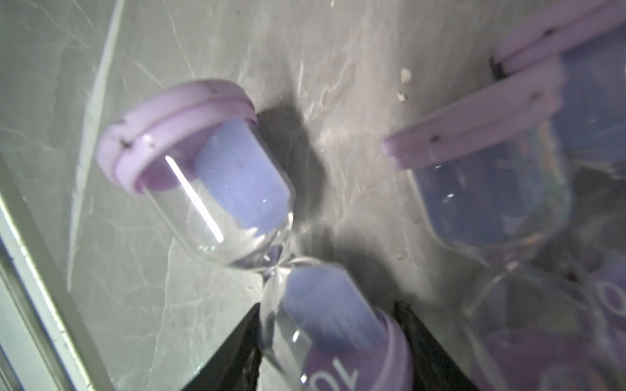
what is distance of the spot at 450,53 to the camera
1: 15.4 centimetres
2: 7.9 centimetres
2: 7.9 centimetres
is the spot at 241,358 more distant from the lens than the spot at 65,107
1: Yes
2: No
2: No
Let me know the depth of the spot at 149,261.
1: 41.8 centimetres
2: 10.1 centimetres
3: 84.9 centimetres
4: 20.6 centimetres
2: 10.1 centimetres
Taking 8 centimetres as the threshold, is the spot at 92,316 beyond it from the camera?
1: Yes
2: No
1: Yes
